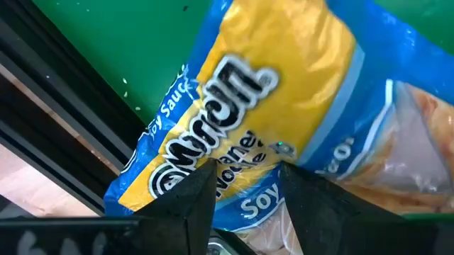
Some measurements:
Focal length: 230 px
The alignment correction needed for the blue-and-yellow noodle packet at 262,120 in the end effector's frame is 0.1 inches right and 1.2 inches up.
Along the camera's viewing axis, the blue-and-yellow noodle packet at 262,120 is 3.3 inches out.
